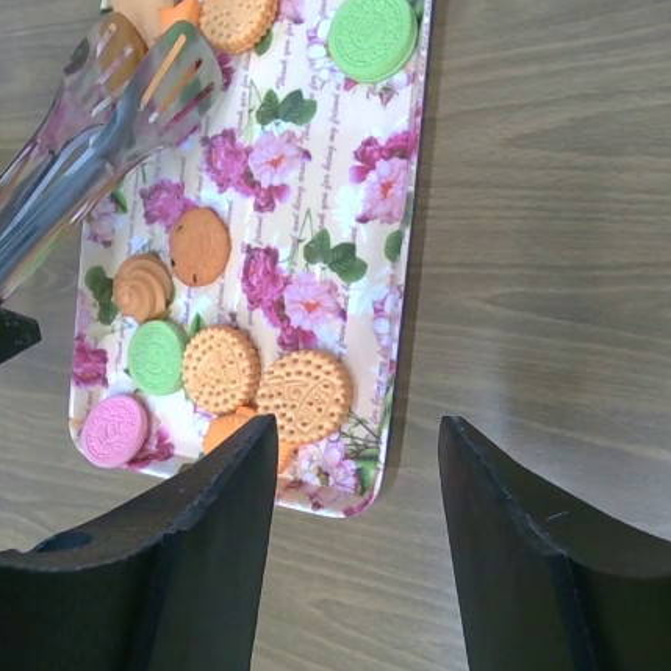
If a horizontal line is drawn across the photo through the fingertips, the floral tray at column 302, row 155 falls above it.
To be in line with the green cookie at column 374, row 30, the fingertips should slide 1 cm to the right.
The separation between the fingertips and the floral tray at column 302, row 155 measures 22 cm.
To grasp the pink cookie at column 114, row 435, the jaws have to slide left.
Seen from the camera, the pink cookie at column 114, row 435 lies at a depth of 36 cm.
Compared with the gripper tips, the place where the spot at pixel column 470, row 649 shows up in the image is lower.
